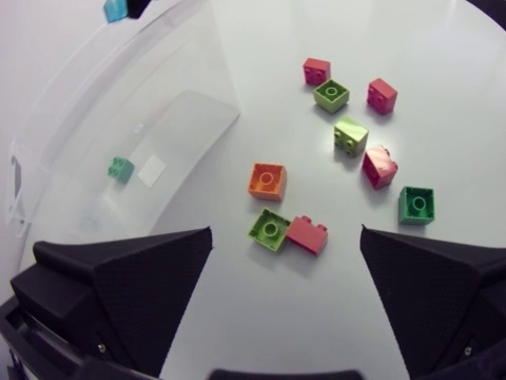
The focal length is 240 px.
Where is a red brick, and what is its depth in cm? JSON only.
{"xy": [306, 233], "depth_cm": 19.4}
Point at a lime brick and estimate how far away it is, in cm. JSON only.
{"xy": [270, 229], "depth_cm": 22.1}
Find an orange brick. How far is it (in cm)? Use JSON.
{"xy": [267, 181], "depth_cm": 24.2}
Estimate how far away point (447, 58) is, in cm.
30.3
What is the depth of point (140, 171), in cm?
19.5
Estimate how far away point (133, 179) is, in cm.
19.0
